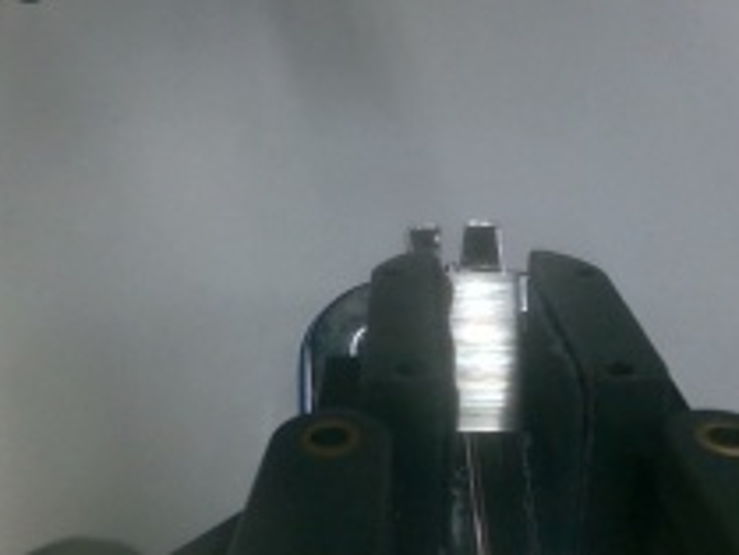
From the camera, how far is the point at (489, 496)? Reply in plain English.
From the lens, the point at (489, 496) is about 3.3 in away.
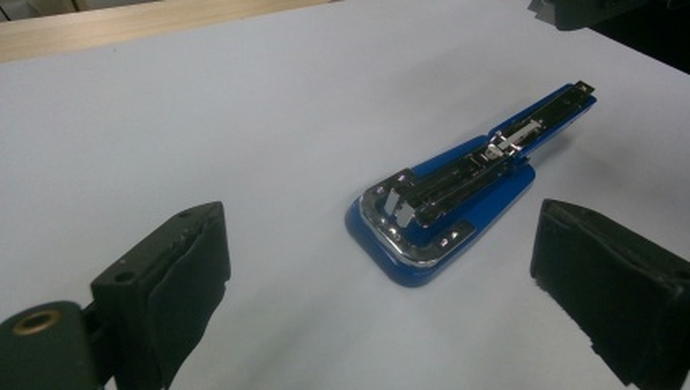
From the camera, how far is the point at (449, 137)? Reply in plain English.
From the lens, the point at (449, 137) is about 10.3 in away.
